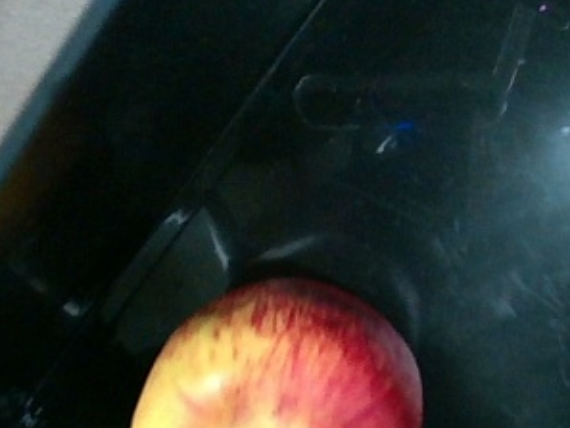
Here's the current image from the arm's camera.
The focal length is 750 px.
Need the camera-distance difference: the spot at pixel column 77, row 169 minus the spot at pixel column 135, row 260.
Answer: My estimate is -7.7 cm.
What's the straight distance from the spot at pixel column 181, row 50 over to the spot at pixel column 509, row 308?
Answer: Around 11.6 cm.
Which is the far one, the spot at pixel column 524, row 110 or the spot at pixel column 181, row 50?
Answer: The farther one is the spot at pixel column 524, row 110.
